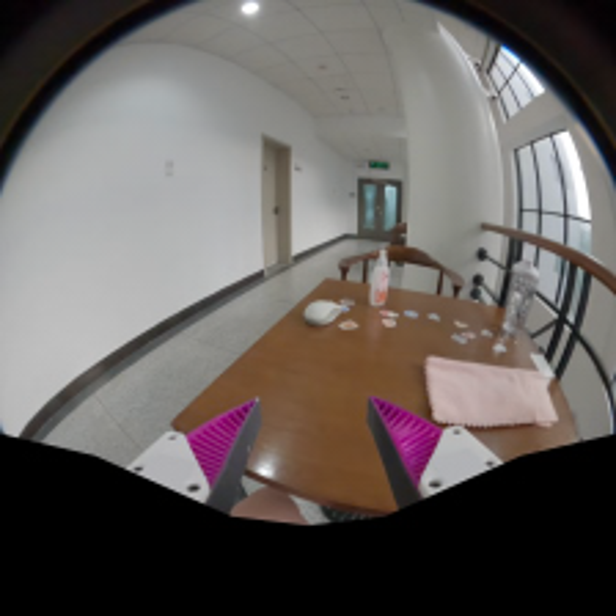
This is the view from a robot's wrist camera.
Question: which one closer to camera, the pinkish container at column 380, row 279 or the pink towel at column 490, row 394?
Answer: the pink towel

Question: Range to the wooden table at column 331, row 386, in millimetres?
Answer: 356 millimetres

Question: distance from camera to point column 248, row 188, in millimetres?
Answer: 2743 millimetres

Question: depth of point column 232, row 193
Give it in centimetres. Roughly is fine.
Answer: 249 centimetres

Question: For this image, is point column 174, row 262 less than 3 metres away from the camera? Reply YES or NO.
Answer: YES

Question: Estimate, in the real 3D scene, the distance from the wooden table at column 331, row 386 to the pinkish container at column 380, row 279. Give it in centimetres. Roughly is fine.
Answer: 35 centimetres

